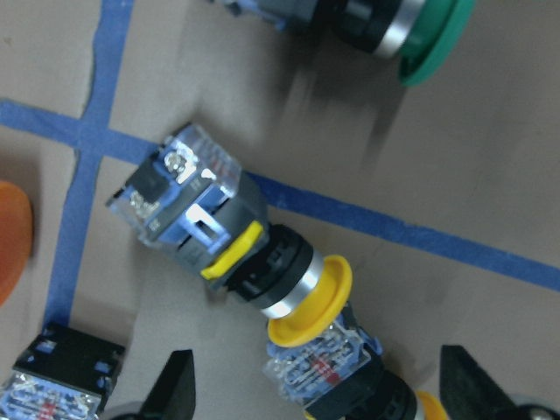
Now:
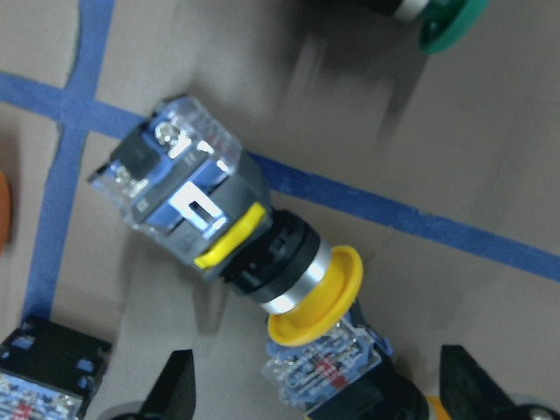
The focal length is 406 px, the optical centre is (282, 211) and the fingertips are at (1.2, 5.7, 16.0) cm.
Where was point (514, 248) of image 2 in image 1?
[493, 254]
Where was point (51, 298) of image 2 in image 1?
[69, 307]
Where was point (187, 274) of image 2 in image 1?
[194, 282]
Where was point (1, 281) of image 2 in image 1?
[24, 291]
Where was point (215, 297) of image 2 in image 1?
[220, 304]
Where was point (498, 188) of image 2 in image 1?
[476, 200]
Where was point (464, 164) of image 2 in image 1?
[444, 180]
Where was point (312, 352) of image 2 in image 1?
[308, 352]
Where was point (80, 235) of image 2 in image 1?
[96, 249]
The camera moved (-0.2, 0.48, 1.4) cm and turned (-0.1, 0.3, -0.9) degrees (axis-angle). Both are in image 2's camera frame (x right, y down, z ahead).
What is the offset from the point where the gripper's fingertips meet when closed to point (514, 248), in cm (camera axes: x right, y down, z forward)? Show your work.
Same point in image 1: (493, 254)
Lens distortion: small
With the camera's turn undone = (493, 254) rotated by (0.1, -0.3, 0.9) degrees = (490, 256)
Shift in x = 490 - 514 = -24 px
Pixels from centre = 490 - 282 = 208 px
Depth = (focal length * move right - pixels from centre * move ahead) / shift = (406 * (-0.2) - 208 * 1.4) / (-24) = (-81.2 - 291.2) / (-24) = -372.4 / (-24) = 15.5 cm
Right of the camera = (x - centre x) * depth / focal length = (514 - 282) * 15.5 / 406 = 8.9 cm
Down from the camera = (y - centre y) * depth / focal length = (248 - 211) * 15.5 / 406 = 1.4 cm
Offset = (right, down, depth) - fingertips = (8.9, 1.4, 15.5) - (1.2, 5.7, 16.0) = (7.7, -4.3, -0.5) cm
Between the fingers? no
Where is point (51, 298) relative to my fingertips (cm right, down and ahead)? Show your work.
Same point in image 1: (69, 307)
Lens distortion: small
With the camera's turn undone = (69, 307) rotated by (0.1, -0.3, 0.9) degrees = (65, 303)
Shift in x = 65 - 51 = 14 px
Pixels from centre = 65 - 282 = -217 px
Depth = (focal length * move right - pixels from centre * move ahead) / shift = (406 * (-0.2) - (-217) * 1.4) / 14 = (-81.2 - (-303.8)) / 14 = 222.6 / 14 = 15.9 cm
Right of the camera = (x - centre x) * depth / focal length = (51 - 282) * 15.9 / 406 = -9.0 cm
Down from the camera = (y - centre y) * depth / focal length = (298 - 211) * 15.9 / 406 = 3.4 cm
Offset = (right, down, depth) - fingertips = (-9.0, 3.4, 15.9) - (1.2, 5.7, 16.0) = (-10.2, -2.3, -0.1) cm
Between the fingers? no
